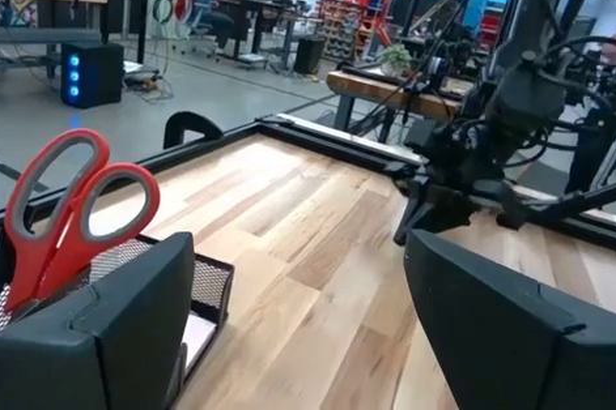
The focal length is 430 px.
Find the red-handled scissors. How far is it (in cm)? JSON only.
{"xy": [51, 260], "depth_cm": 22.1}
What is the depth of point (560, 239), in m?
0.617
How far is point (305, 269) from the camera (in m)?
0.440
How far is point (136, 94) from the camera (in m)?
4.137
